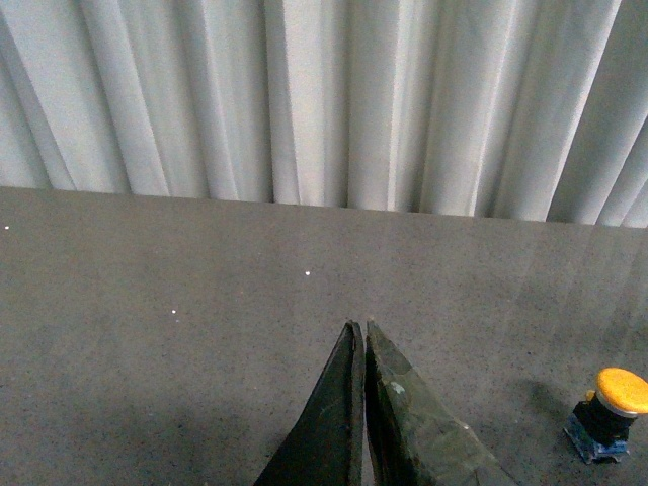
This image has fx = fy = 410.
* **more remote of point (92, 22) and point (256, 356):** point (92, 22)
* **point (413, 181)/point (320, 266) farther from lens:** point (413, 181)
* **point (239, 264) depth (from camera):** 571 millimeters
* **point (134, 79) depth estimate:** 640 millimeters
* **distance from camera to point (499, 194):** 711 millimeters
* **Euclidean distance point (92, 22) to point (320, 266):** 493 millimeters
